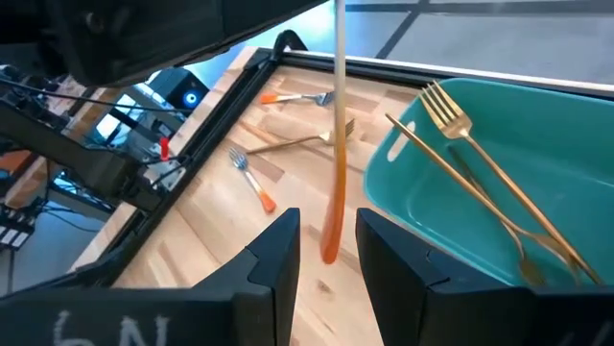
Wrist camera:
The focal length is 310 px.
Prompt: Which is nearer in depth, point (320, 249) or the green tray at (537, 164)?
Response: the green tray at (537, 164)

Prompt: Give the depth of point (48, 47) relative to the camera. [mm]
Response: 102 millimetres

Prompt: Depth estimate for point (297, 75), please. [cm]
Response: 58.7 centimetres

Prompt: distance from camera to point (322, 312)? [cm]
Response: 33.5 centimetres

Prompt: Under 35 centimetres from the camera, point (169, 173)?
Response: nope

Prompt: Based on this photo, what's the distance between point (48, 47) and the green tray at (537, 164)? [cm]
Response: 35.4 centimetres

